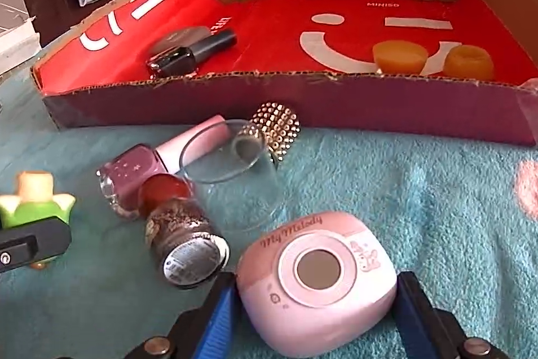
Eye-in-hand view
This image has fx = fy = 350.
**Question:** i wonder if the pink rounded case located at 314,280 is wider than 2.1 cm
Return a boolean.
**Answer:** true

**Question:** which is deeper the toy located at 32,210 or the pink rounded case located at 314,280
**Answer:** toy

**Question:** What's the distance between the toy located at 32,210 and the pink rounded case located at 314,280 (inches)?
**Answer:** 5.4

